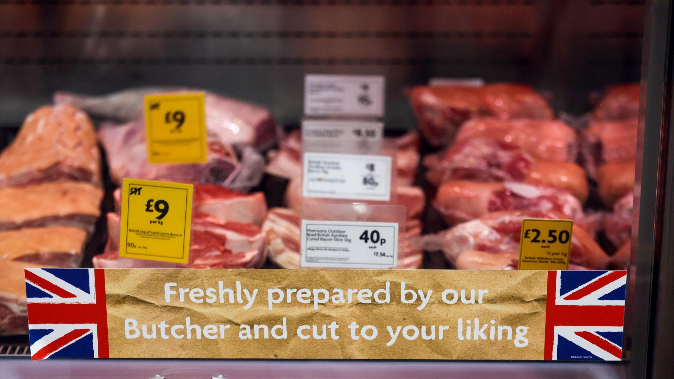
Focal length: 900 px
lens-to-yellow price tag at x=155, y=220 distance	88.5 cm
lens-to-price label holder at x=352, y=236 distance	87.3 cm
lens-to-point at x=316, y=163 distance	110.4 cm
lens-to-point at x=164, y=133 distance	114.6 cm
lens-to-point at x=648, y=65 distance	78.7 cm
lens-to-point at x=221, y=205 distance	118.9 cm
